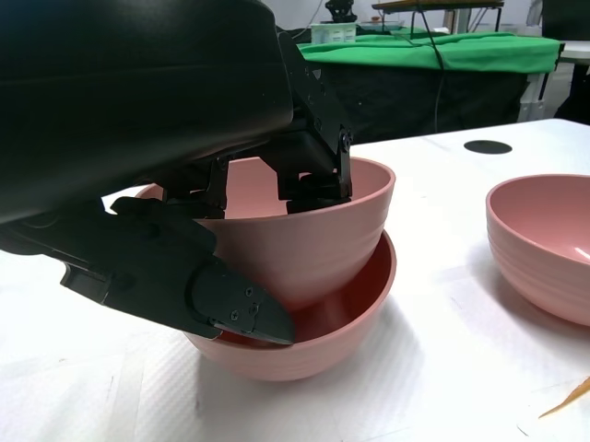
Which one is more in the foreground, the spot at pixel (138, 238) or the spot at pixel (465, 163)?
spot at pixel (138, 238)

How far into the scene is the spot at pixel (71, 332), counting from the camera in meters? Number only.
0.233

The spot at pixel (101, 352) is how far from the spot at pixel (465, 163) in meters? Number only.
0.436

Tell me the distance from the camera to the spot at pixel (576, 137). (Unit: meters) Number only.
0.530

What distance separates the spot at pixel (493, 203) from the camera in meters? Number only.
0.241

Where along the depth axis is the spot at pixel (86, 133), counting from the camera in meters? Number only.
0.056

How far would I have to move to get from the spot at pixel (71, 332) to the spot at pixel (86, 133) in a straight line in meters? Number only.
0.227

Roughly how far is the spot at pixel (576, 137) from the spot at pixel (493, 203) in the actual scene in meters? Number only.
0.416

